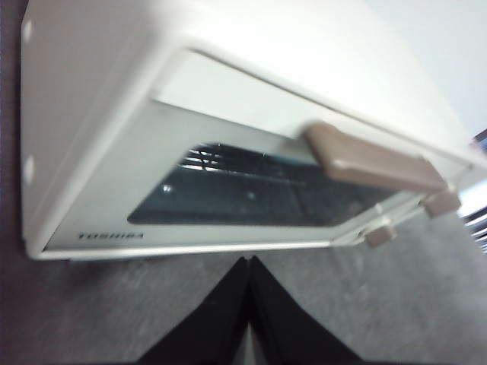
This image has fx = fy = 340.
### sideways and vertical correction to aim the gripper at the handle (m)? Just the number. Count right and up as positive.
[+0.044, +0.027]

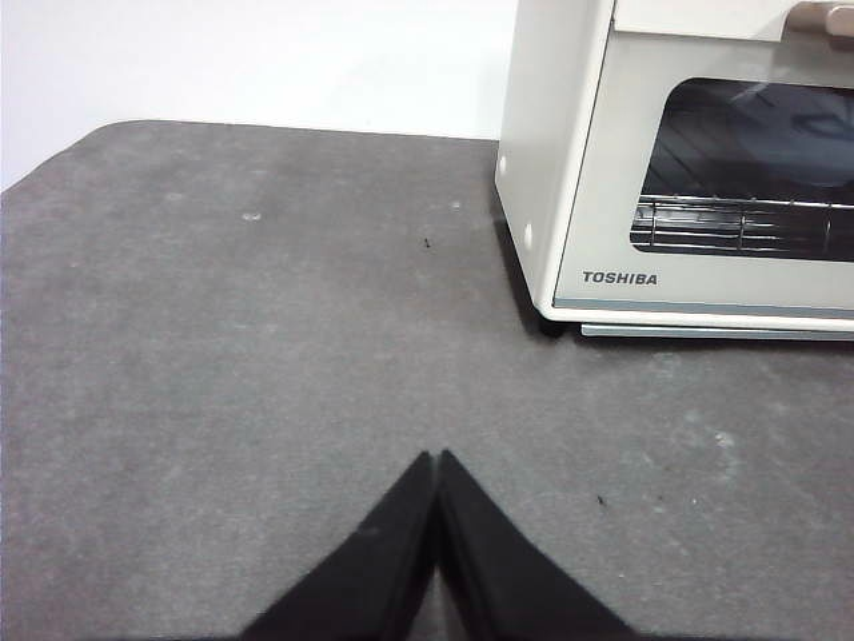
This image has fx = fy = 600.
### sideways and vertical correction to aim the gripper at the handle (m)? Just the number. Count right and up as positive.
[+0.149, +0.098]

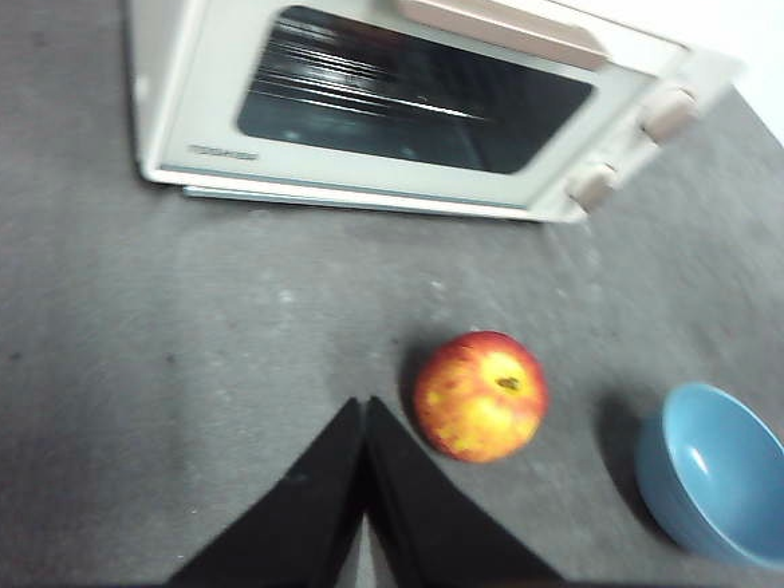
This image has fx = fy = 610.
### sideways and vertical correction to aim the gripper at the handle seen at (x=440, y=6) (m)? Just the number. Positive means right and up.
[+0.033, +0.085]

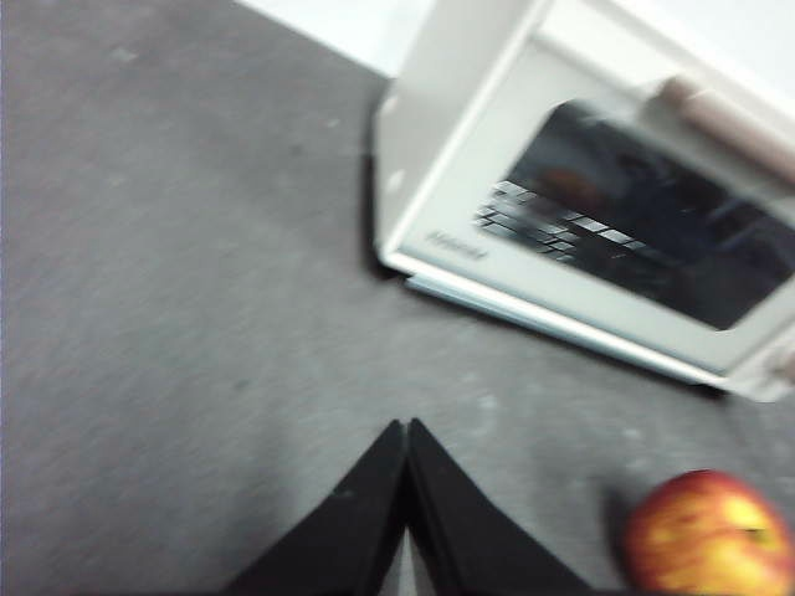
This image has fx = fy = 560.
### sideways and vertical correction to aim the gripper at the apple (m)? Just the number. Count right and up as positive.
[+0.141, -0.129]

